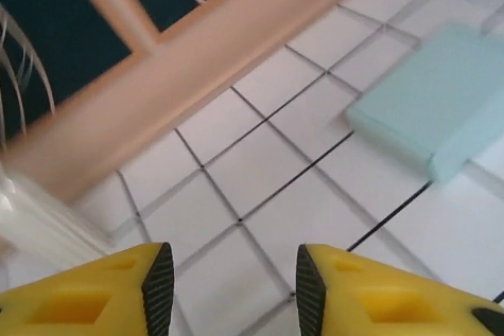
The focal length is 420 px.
| the teal box at pixel [438, 108] distance along gripper axis | 277 millimeters |
| L/R offset to the teal box at pixel [438, 108] | 190 millimeters right |
| the vase at pixel [12, 206] depth | 394 millimeters |
| the vase at pixel [12, 206] left-right offset | 207 millimeters left |
